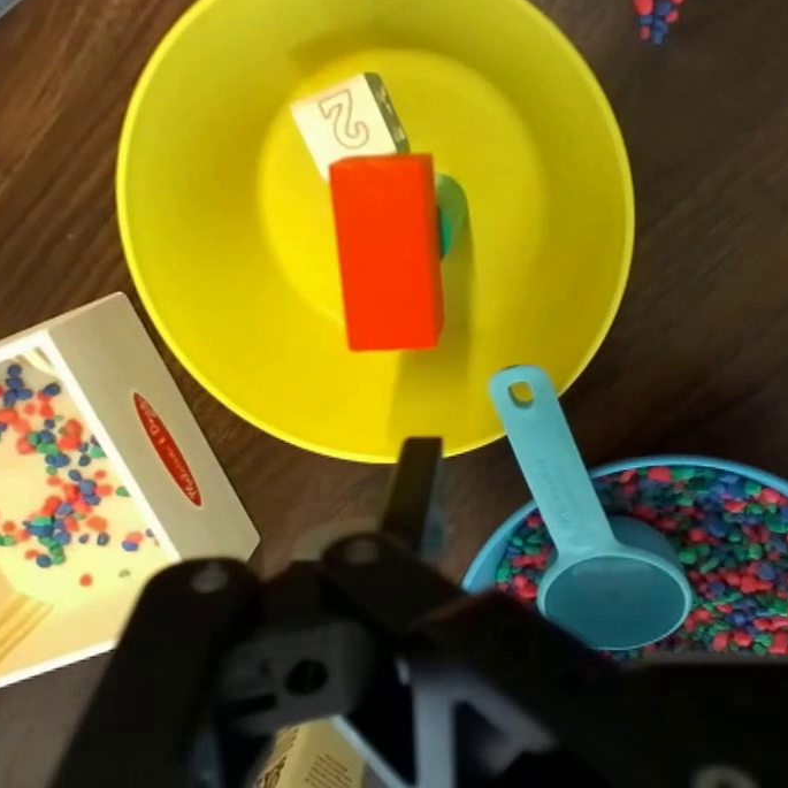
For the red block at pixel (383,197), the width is 31 millimetres.
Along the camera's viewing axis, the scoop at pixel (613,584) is 339 millimetres out.
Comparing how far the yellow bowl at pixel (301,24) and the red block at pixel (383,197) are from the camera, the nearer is the red block.
